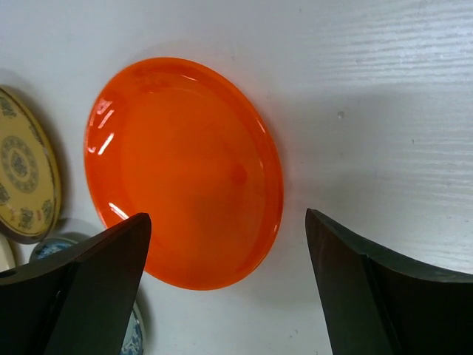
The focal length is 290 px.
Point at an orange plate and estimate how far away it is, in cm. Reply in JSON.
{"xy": [179, 147], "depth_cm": 19.4}
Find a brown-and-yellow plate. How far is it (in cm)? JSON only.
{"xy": [30, 184], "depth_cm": 27.6}
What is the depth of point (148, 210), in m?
0.221
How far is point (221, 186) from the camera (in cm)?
18.7
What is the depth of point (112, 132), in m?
0.209
